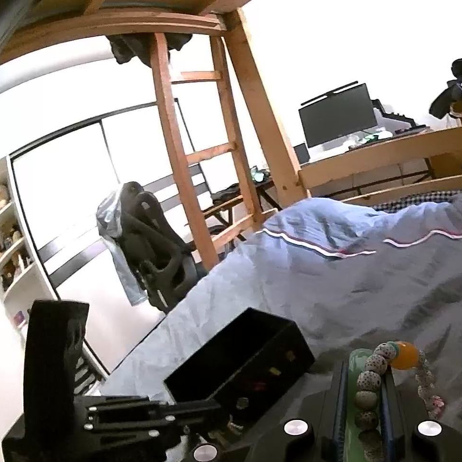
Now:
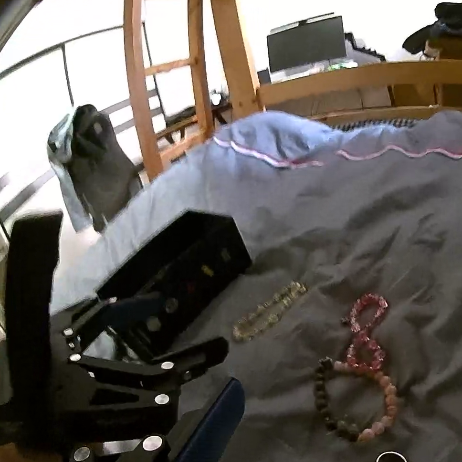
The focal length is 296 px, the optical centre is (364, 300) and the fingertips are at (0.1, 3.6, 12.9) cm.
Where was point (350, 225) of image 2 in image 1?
[405, 325]
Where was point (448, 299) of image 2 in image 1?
out of view
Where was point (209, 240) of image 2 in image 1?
[274, 343]
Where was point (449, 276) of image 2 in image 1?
out of view
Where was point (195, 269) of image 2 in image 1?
[264, 371]
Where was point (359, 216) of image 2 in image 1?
[413, 315]
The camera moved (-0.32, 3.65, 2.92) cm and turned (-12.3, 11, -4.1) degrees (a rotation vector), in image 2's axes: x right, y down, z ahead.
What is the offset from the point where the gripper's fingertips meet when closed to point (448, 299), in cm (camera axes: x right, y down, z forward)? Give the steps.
In image 1: out of view, so can't triangulate
Depth by eye ≈ 22.5 cm
Right of the camera ≈ 6.6 cm
Down from the camera ≈ -0.1 cm
From the fingertips = (right, down, depth) − fingertips = (6.6, -0.1, 22.5) − (0.1, 3.6, 12.9) = (6.5, -3.7, 9.6) cm
Would closing now pinch that exact spot? no
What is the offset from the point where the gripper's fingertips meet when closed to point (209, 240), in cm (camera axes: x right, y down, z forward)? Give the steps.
In image 1: (274, 343)
Lens distortion: too large to triangulate
Depth by eye ≈ 27.1 cm
Right of the camera ≈ -16.0 cm
Down from the camera ≈ -6.2 cm
From the fingertips = (right, down, depth) − fingertips = (-16.0, -6.2, 27.1) − (0.1, 3.6, 12.9) = (-16.1, -9.8, 14.2) cm
Would closing now pinch that exact spot? no
